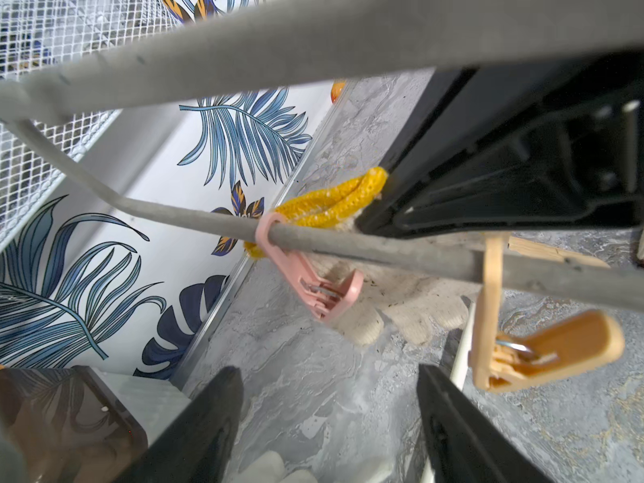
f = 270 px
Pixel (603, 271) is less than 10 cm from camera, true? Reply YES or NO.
YES
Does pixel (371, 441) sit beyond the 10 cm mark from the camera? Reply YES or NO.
YES
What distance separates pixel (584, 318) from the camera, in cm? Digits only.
7.1
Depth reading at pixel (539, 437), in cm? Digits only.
25.6
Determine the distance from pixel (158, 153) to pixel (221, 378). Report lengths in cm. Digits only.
37.3
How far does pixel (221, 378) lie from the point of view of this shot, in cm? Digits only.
8.7
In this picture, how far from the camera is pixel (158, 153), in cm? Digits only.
37.0
